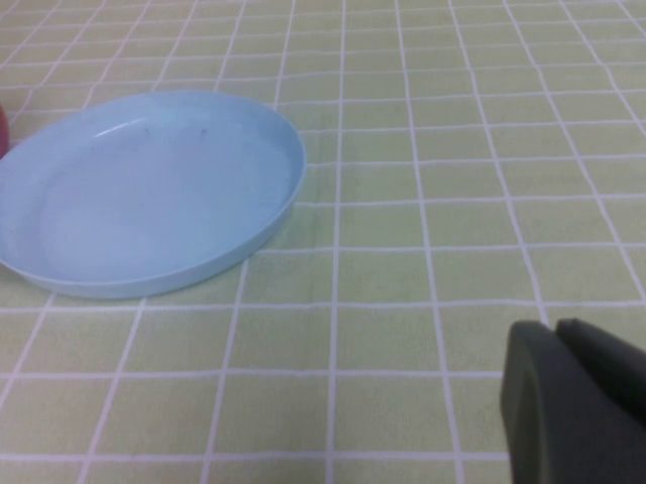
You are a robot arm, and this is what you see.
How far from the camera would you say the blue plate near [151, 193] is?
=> 40.7 cm
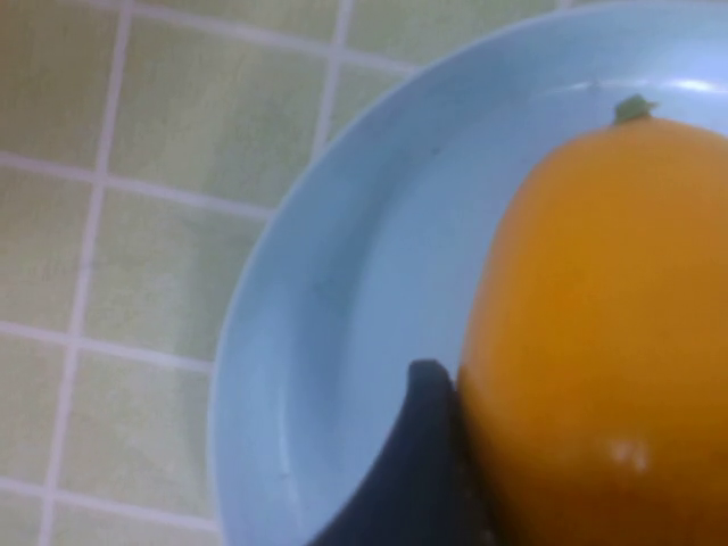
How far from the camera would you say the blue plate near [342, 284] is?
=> 17.6 cm
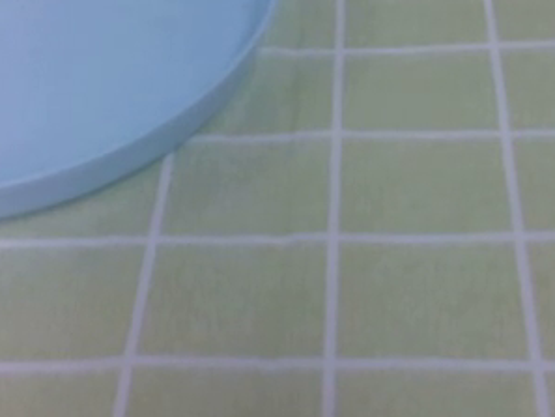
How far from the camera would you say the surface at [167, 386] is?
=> 28.8 cm
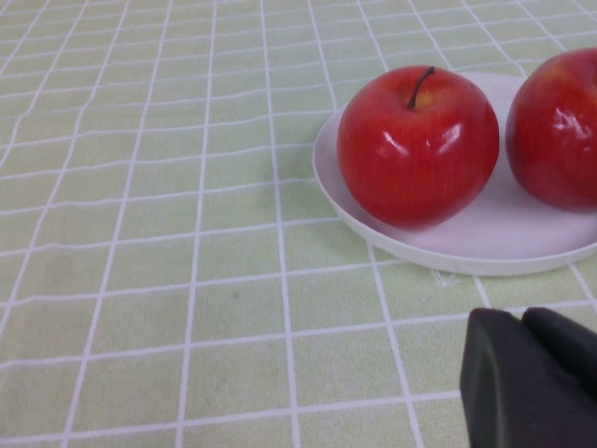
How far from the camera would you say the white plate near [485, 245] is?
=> 29.8 cm
